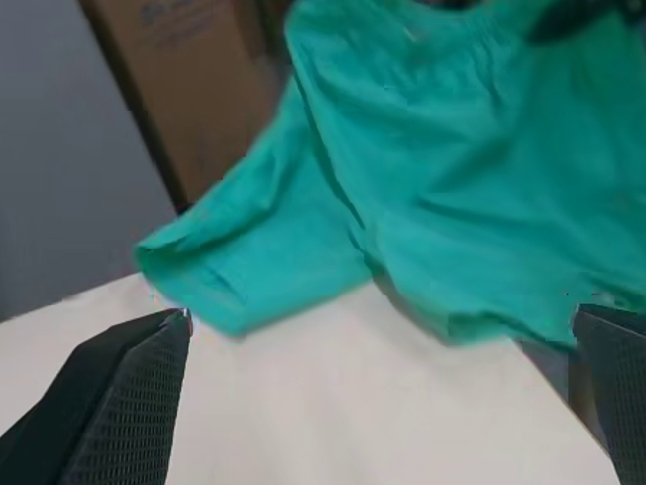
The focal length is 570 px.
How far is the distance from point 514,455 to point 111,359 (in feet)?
0.85

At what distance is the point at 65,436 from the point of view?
6.3 centimetres

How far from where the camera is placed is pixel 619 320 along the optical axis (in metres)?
0.09

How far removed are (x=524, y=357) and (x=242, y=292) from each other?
207mm

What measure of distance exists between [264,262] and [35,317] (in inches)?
9.10

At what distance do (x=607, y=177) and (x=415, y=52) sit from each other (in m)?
0.19

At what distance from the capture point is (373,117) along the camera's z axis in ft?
1.61

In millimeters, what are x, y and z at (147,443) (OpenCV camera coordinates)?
(-25, 29, 80)

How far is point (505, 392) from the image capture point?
31.5 cm

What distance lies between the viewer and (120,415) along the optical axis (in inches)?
2.83

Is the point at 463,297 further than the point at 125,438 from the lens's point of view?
Yes

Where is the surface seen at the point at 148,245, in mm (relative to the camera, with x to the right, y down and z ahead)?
(-133, 2, 439)

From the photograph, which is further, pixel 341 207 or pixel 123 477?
pixel 341 207

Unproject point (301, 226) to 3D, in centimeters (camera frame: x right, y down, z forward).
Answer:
(-1.8, -1.3, 47.3)

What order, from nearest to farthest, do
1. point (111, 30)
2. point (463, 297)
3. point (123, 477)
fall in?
point (123, 477)
point (463, 297)
point (111, 30)

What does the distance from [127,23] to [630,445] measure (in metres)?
1.07

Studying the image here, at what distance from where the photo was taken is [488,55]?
46.6cm

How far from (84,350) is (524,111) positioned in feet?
1.46

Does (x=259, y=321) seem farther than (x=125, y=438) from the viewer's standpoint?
Yes

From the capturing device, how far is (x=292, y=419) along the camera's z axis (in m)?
0.34

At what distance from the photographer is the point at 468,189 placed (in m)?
0.48

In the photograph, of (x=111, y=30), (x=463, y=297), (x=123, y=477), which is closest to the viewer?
(x=123, y=477)

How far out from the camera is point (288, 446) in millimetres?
326
